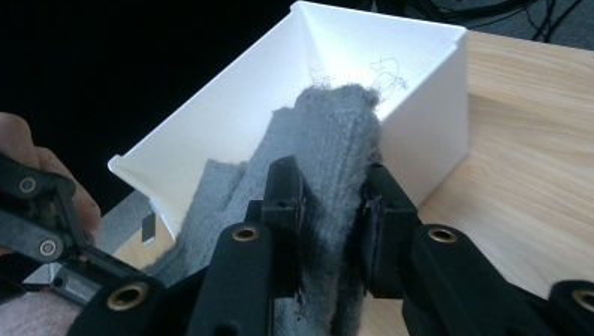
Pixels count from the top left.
Report the point-to-point distance between the glove at pixel (328, 141) and the point at (225, 280).
Answer:
2.0 in
Report the point-to-point distance between the point at (267, 253) and the open white box at pixel (365, 42).
Answer:
12.5 in
Report the point-to-point distance between the point at (325, 126) and the point at (256, 250).
Answer:
1.8 in
